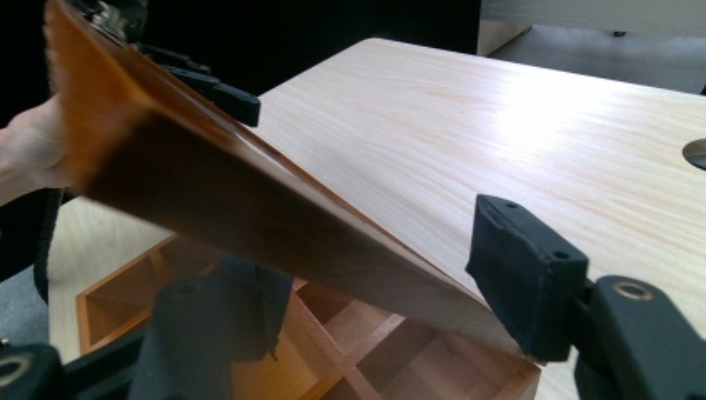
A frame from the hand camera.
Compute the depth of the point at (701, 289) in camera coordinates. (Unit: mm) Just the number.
223
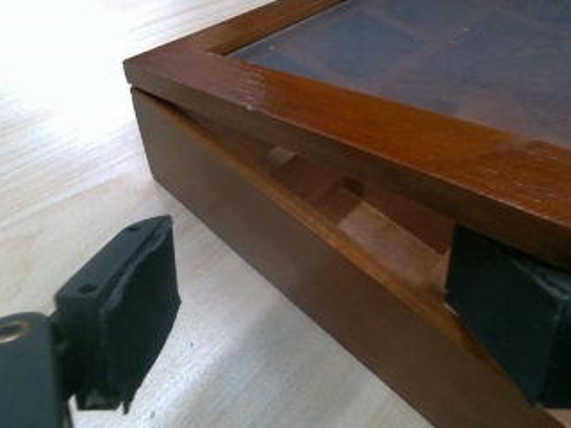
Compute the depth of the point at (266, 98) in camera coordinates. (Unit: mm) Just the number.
104
